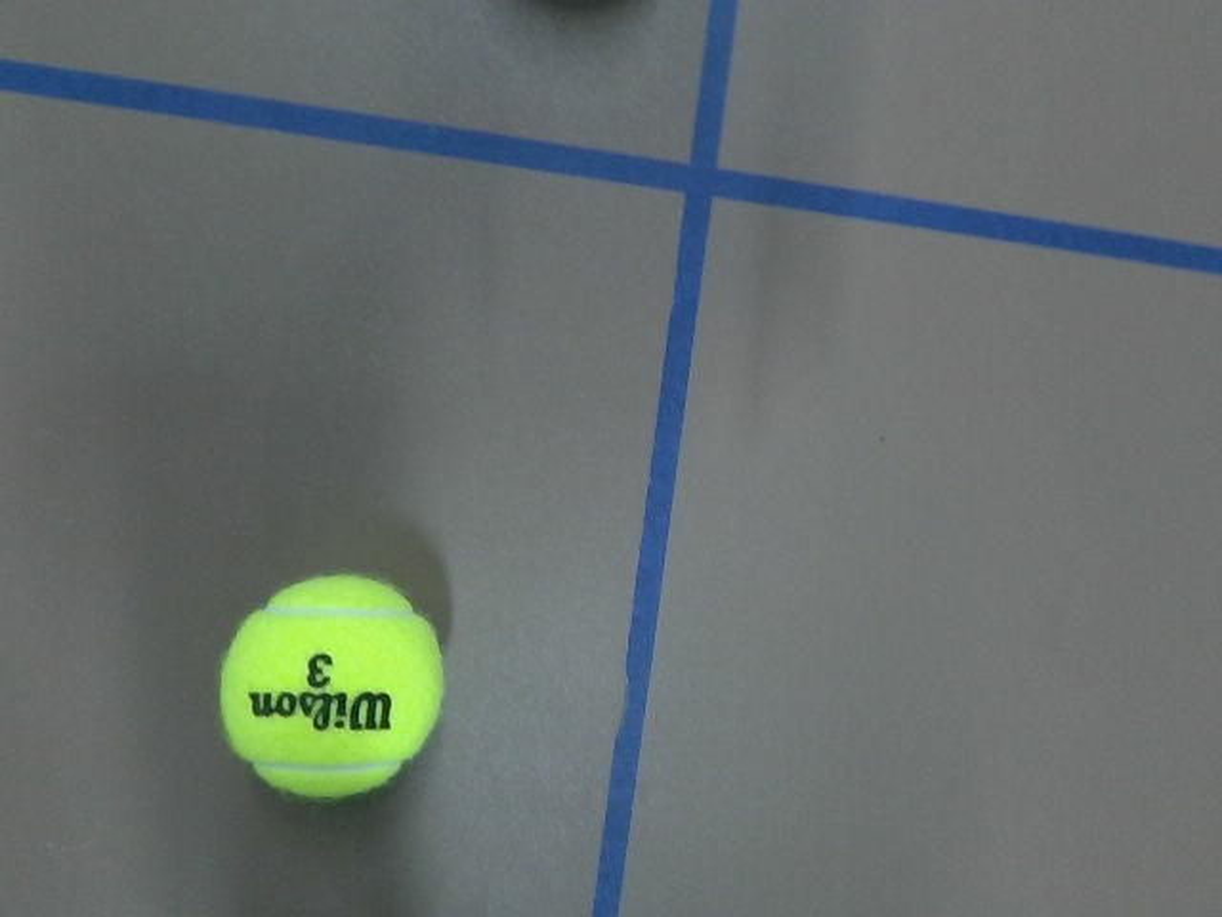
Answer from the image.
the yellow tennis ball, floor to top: 6 centimeters.
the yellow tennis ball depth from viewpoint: 26 centimeters.
